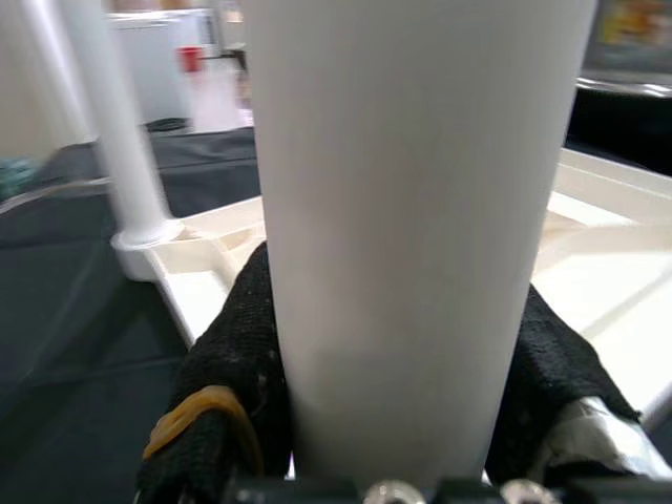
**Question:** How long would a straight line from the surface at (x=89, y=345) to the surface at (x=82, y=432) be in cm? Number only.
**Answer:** 7.9

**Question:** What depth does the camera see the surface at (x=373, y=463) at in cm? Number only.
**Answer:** 6.0

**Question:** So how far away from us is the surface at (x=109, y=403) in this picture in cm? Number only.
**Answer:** 25.7

